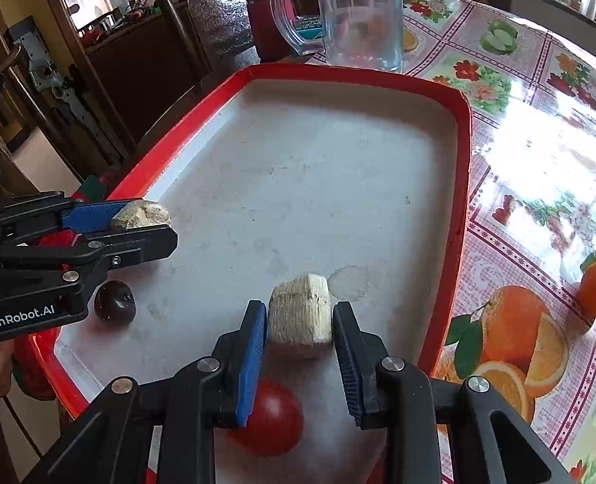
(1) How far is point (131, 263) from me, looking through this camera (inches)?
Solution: 5.0 inches
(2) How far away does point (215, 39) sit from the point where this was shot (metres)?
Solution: 0.526 metres
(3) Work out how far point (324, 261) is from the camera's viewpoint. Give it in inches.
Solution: 6.0 inches
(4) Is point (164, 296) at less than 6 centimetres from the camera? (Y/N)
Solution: N
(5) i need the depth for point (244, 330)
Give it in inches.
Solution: 3.8 inches
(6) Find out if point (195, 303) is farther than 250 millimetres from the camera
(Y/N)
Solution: N
